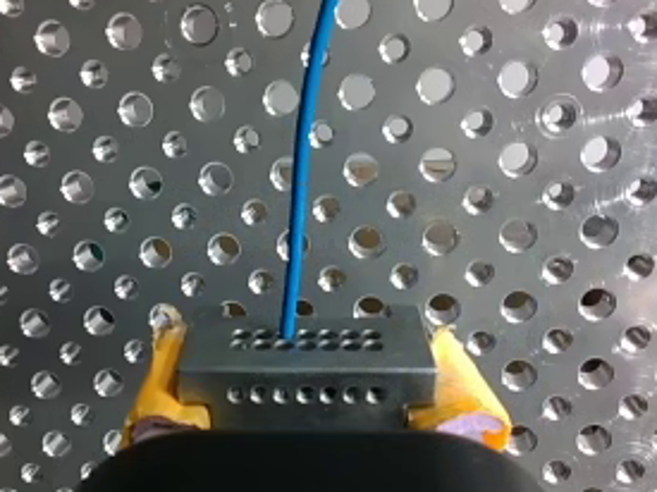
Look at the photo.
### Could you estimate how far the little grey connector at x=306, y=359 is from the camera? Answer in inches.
About 5.0in from the camera.

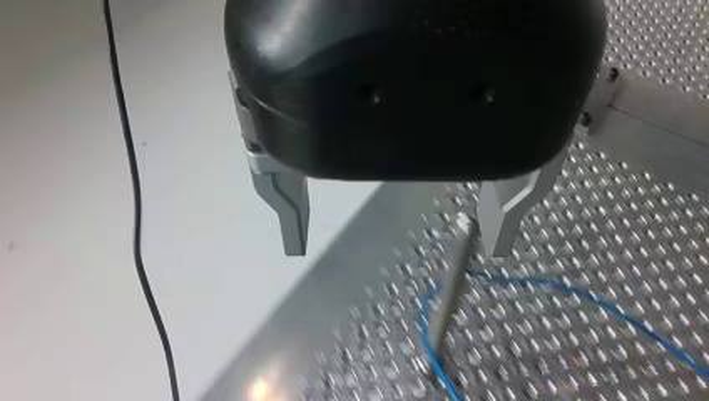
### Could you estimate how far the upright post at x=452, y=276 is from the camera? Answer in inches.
About 9.7in from the camera.

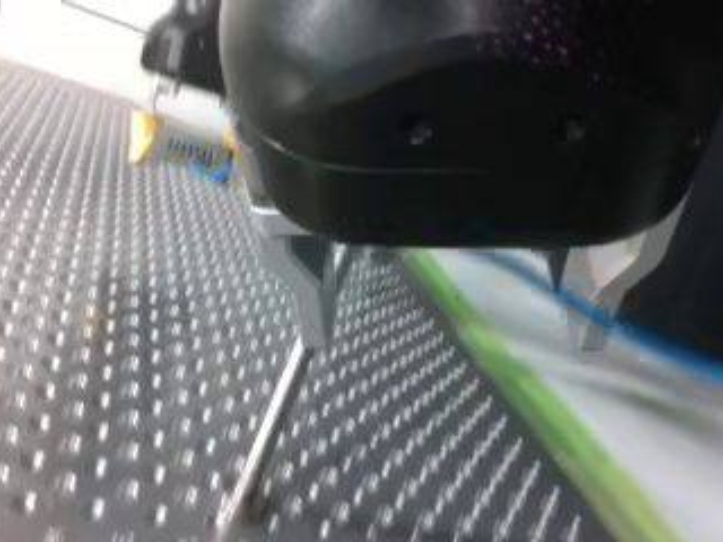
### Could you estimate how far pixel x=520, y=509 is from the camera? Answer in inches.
About 12.6in from the camera.

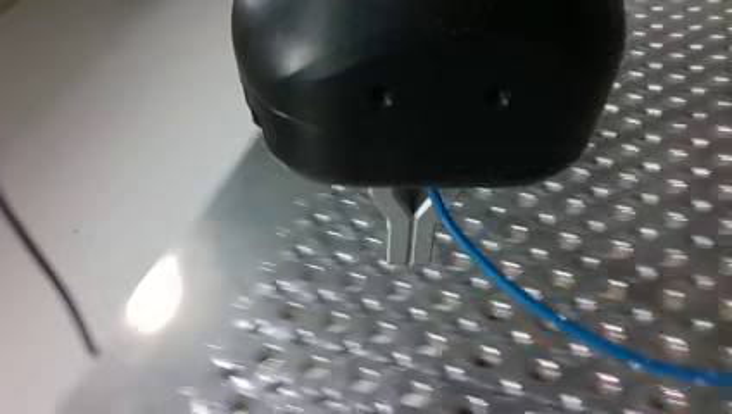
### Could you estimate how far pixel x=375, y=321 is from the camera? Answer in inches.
About 8.2in from the camera.

